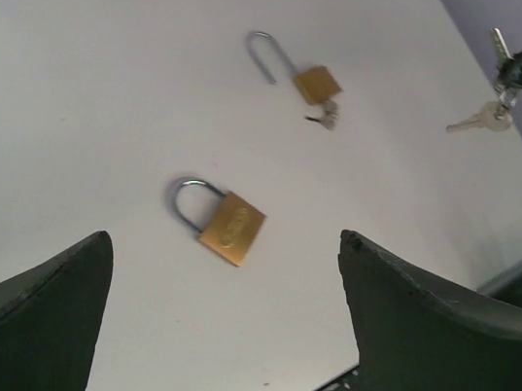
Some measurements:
Operator: Are my fingertips within 0.57 meters of the brass padlock at <228, 232>? Return a boolean.
Robot: true
Operator: Which side would I find the small key at <492, 120> on relative to my fingers, left or right?
Robot: right
Operator: What's the range from the camera to the small key at <492, 120>?
Robot: 0.262 meters
